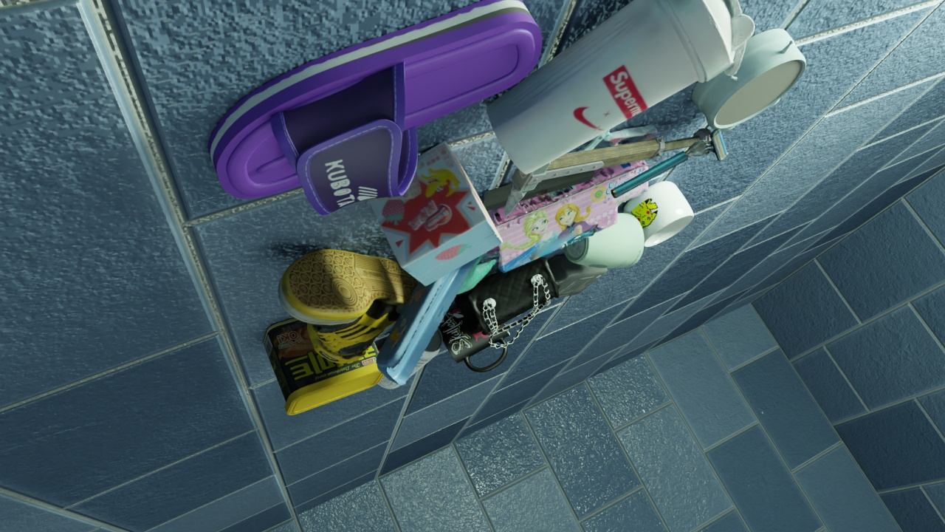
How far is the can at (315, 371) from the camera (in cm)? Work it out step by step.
Edges: (276, 377), (374, 345)
Physical size ≈ 13.3 cm
Apparent size = √((374 - 276)² + (377 - 345)²) = 103 px
Focal length ≈ 680 px
Depth = focal length × physical size / apparent size = 680 × 13.3 / 103 = 87.8 cm
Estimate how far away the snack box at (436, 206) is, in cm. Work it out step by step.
Edges: (420, 154), (477, 257)
Physical size ≈ 11.4 cm
Apparent size = √((477 - 420)² + (257 - 154)²) = 118 px
Depth = focal length × physical size / apparent size = 680 × 11.4 / 118 = 65.7 cm
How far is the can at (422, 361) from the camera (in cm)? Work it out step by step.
Edges: (382, 387), (442, 335)
Physical size ≈ 12.9 cm
Apparent size = √((442 - 382)² + (387 - 335)²) = 79 px
Depth = focal length × physical size / apparent size = 680 × 12.9 / 79 = 111.0 cm
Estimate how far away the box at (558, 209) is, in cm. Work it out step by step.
Edges: (502, 239), (647, 185)
Physical size ≈ 19.9 cm
Apparent size = √((647 - 502)² + (239 - 185)²) = 155 px
Depth = focal length × physical size / apparent size = 680 × 19.9 / 155 = 87.3 cm
